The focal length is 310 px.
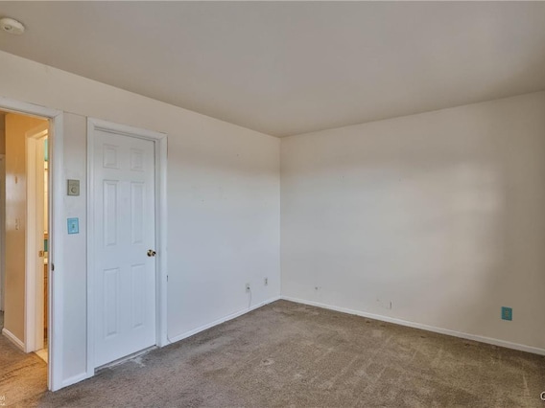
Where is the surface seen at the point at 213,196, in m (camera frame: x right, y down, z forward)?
(-0.70, -0.08, 3.73)

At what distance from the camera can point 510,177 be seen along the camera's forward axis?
3.10 metres

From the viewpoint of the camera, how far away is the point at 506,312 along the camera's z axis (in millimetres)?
3112

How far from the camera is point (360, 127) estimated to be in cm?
405

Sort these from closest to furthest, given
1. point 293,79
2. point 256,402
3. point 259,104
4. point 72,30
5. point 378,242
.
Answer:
point 72,30 → point 256,402 → point 293,79 → point 259,104 → point 378,242

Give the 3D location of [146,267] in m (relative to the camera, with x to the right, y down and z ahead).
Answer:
(-1.24, 0.63, 3.06)

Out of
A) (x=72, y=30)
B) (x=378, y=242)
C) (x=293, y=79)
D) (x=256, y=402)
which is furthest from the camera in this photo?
(x=378, y=242)

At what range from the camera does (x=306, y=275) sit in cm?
452

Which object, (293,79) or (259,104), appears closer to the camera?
(293,79)

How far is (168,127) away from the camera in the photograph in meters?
3.22

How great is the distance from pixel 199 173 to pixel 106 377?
2.09m

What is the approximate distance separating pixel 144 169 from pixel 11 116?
5.41 feet

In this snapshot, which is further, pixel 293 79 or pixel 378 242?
pixel 378 242

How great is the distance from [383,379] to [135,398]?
1886 millimetres

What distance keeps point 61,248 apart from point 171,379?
134cm

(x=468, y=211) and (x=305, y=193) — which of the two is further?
(x=305, y=193)

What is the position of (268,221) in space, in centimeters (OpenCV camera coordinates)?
(-7, 26, 460)

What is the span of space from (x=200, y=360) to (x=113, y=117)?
2.30m

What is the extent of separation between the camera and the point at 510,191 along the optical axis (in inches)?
122

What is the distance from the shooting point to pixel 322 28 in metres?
1.87

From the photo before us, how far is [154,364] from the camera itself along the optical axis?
9.02 feet

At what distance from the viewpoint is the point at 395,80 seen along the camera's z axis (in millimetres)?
2687

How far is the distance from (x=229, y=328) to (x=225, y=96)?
2.53 m
